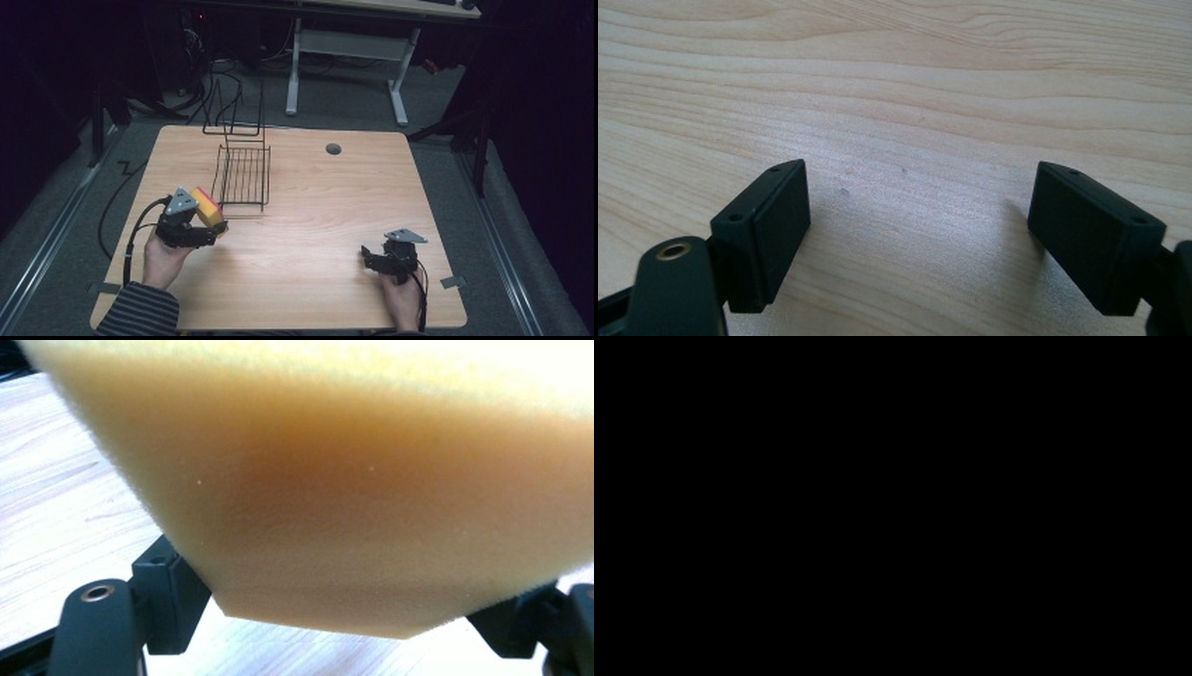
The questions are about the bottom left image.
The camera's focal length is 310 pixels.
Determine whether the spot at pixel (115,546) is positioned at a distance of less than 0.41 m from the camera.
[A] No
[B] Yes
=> B
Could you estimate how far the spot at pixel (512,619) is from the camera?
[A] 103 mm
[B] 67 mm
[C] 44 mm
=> B
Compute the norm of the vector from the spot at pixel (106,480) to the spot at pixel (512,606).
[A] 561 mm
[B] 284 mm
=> B
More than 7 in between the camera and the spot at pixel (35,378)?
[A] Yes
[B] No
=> A
